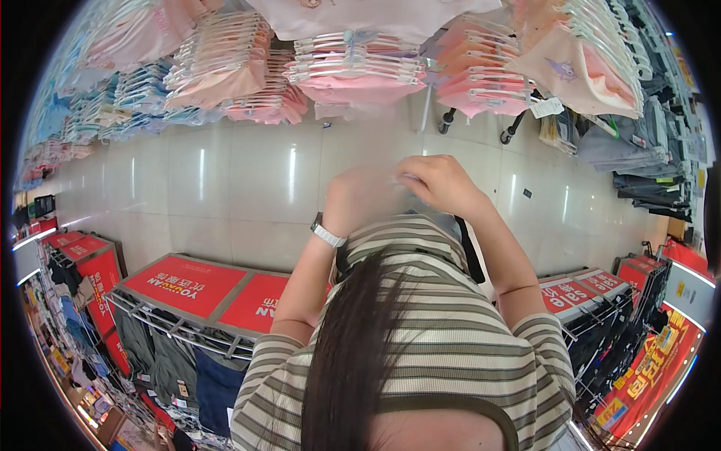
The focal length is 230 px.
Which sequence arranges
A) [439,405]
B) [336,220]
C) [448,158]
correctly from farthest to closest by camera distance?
1. [336,220]
2. [448,158]
3. [439,405]

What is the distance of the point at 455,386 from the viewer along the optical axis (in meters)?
0.151

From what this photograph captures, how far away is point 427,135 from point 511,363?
4.508 ft

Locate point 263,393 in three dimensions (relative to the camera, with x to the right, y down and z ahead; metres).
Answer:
(-0.101, 0.166, 0.157)

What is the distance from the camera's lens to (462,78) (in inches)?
18.74

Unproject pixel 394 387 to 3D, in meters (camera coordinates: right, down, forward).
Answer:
(0.021, 0.139, 0.154)

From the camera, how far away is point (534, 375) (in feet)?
0.464

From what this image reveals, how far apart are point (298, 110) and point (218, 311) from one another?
0.942 m

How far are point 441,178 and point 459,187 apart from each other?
27 mm

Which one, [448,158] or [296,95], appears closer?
[448,158]

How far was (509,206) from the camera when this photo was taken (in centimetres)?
154.2

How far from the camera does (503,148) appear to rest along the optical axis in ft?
4.689

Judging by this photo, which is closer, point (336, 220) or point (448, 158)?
point (448, 158)

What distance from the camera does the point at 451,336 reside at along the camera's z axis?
192 millimetres

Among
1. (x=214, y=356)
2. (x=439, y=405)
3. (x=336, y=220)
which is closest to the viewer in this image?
(x=439, y=405)

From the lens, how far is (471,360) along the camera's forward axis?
0.170 m

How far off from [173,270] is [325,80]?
1406 millimetres

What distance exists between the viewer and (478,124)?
1353 mm

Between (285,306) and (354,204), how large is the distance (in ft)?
0.706

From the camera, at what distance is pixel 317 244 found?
0.338 meters

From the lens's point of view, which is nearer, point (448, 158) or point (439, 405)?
point (439, 405)

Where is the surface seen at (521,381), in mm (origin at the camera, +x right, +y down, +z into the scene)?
(142, 152, 140)

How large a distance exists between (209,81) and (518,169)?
6.165ft
